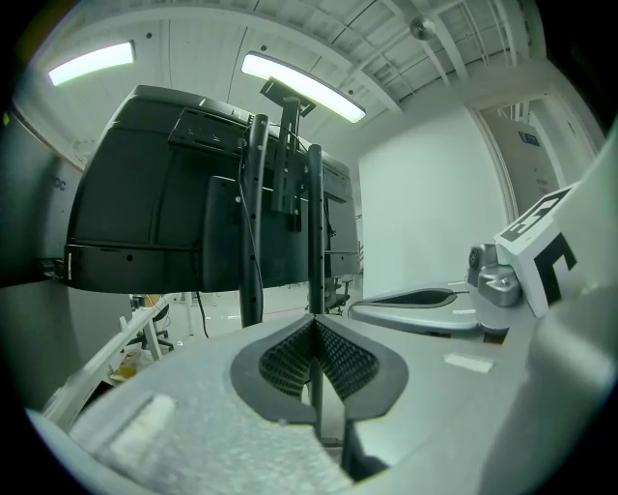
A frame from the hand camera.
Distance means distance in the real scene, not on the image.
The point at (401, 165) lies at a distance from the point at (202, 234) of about 6ft.
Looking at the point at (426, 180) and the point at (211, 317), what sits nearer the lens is the point at (426, 180).
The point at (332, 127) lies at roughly 6ft from the camera.
